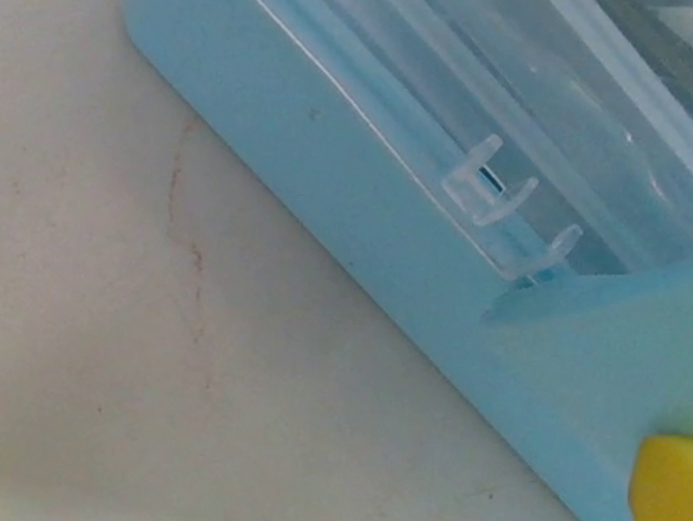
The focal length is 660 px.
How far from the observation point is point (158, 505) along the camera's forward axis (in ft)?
0.479

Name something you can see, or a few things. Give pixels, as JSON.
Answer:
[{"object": "case wall", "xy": [342, 210]}]

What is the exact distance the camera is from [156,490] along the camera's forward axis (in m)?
0.146

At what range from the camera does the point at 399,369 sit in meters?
0.176

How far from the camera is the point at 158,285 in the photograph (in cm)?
15.4

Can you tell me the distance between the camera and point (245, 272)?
6.42 inches

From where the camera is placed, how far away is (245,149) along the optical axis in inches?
5.99

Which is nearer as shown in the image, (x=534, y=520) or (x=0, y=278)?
(x=0, y=278)

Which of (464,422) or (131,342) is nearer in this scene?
(131,342)

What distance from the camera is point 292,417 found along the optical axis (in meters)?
0.162

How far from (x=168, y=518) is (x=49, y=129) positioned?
0.093m

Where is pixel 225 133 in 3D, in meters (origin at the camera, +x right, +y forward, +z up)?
(-0.029, 0.153, 0.030)

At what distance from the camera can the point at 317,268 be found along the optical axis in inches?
6.72

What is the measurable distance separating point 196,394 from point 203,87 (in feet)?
0.232

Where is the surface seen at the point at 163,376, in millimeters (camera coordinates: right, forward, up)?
(-43, 151, -27)

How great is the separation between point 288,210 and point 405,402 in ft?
0.192

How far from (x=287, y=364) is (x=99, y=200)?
0.060 metres
